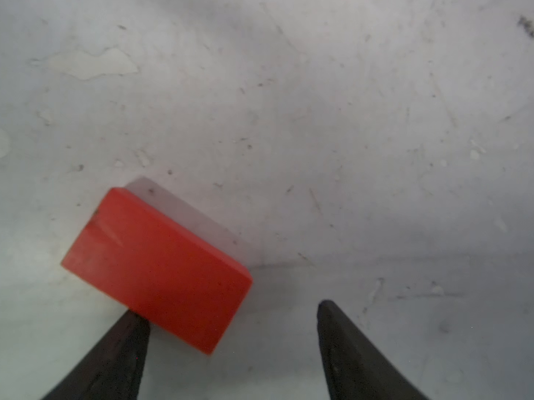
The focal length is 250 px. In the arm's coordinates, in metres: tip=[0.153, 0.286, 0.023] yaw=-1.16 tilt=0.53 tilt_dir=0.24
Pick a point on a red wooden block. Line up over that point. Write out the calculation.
Red wooden block: pixel (134, 254)
Going straight down, the gripper lands at: (228, 314)
Error right in the image ≈ -0.033 m
Error up in the image ≈ 0.023 m
Image right, in the arm's axes = (cos(yaw), sin(yaw)) = (cos(-1.16), sin(-1.16)) = (0.399, -0.917)
Image up, in the arm's axes = (-sin(yaw), cos(yaw)) = (0.917, 0.399)
Move = error right × image right + error up × image up = -0.033 × (0.399, -0.917) + 0.023 × (0.917, 0.399) = (0.008, 0.039) m
New position = tip + move = (0.153, 0.286) + (0.008, 0.039) = (0.161, 0.325) m
Distance to move = √(0.008² + 0.039²) = 0.040 m
Lined up to begin with (within 0.02 m)? 0.040 ≥ 0.02, so no
